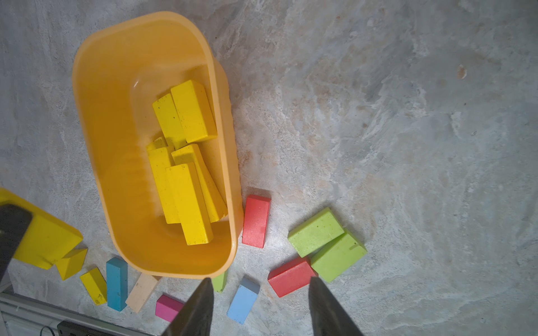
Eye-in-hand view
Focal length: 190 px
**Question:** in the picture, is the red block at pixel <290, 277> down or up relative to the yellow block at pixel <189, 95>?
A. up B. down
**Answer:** B

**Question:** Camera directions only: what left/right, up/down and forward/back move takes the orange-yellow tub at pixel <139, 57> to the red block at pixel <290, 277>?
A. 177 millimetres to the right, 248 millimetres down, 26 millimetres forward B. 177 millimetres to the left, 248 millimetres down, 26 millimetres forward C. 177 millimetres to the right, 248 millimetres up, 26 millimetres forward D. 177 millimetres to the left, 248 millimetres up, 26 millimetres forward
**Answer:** A

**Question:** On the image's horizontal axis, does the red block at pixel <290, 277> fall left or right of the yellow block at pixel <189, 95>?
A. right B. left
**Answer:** A

